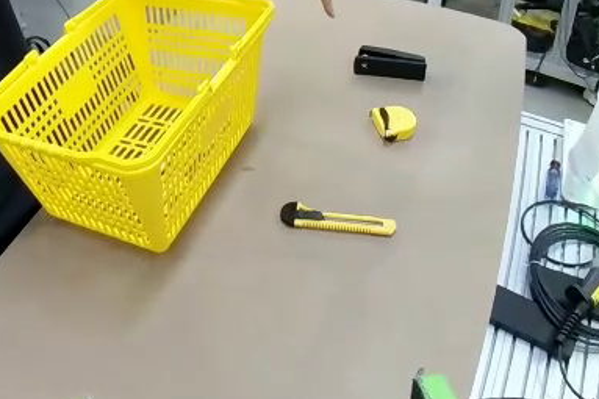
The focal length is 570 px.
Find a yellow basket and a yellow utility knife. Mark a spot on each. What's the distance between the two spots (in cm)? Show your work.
Yellow basket: pixel (118, 122), depth ≈ 84.5 cm
Yellow utility knife: pixel (299, 216), depth ≈ 69.9 cm
Offset across the image ≈ 29.3 cm
Depth offset = 84.5 - 69.9 = 14.6 cm
Total distance = √(offset across the image² + depth offset²) = √(29.3² + 14.6²) = 32.7 cm
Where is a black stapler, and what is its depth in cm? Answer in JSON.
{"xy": [379, 63], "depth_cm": 87.5}
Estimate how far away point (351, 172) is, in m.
0.754
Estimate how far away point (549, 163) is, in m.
0.918
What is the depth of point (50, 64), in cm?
69.1
